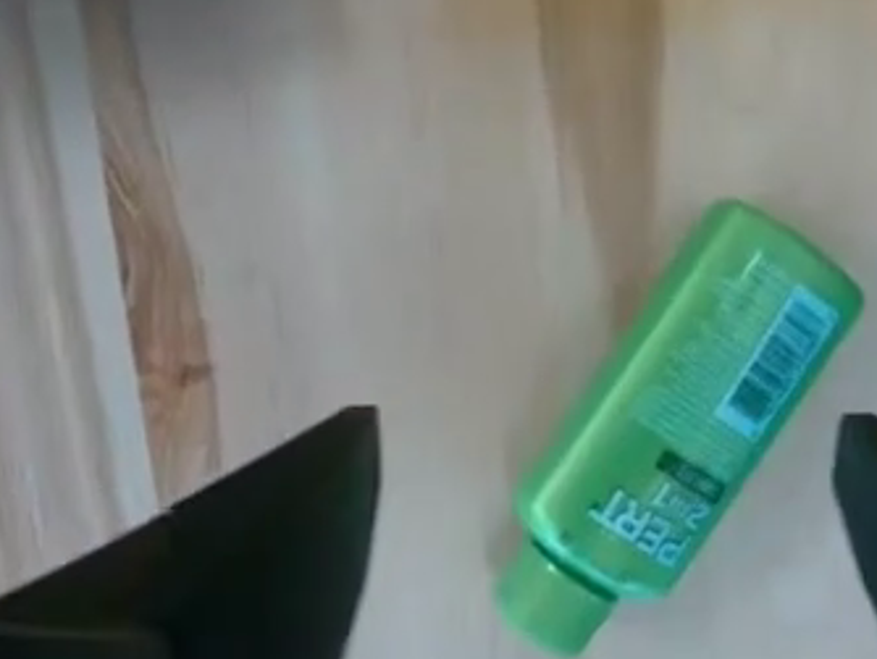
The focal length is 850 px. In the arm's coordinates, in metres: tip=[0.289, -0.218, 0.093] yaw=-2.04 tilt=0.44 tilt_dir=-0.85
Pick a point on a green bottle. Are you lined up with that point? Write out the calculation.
Green bottle: pixel (628, 489)
Spot straight below the gripper: (513, 425)
Offset right in the picture ≈ 0.021 m
Offset up in the picture ≈ -0.012 m
Picture right, in the arm's axes = (cos(yaw), sin(yaw)) = (cos(-2.04), sin(-2.04)) = (-0.452, -0.892)
Picture up, in the arm's axes = (-sin(yaw), cos(yaw)) = (0.892, -0.452)
Move = offset right · picture right + offset up · picture up = 0.021 · (-0.452, -0.892) + (-0.012) · (0.892, -0.452) = (-0.020, -0.013) m
New position = tip + move = (0.289, -0.218) + (-0.020, -0.013) = (0.269, -0.231) m
Distance to move = √((-0.020)² + (-0.013)²) = 0.024 m
Lined up (within 0.02 m)? 0.024 ≥ 0.02, so no
